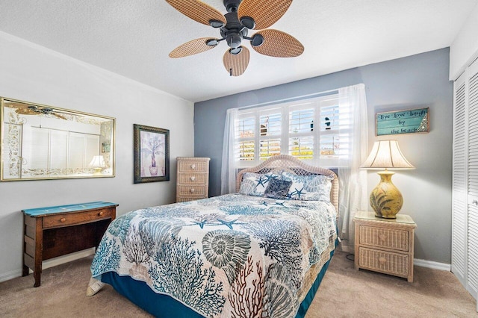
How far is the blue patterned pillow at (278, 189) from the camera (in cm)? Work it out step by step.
Endpoints: (266, 186), (289, 190)
Real size ≈ 30.8 cm
Size in pixels = √((289 − 266)² + (190 − 186)²) = 23 px
Focal length ≈ 220 px
Distance from the camera = focal length × real size / size in pixels = 220 × 30.8 / 23 = 294.6 cm
